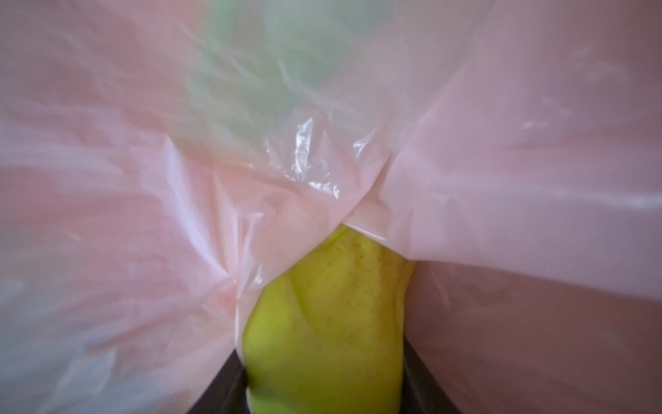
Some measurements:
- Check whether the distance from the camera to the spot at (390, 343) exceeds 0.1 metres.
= no
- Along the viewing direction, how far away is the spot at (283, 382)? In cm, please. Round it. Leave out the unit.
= 7
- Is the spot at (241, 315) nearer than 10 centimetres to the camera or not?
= yes
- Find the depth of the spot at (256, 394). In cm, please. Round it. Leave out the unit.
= 6
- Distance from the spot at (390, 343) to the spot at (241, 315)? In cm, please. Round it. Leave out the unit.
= 5
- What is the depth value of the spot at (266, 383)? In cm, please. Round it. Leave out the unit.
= 7
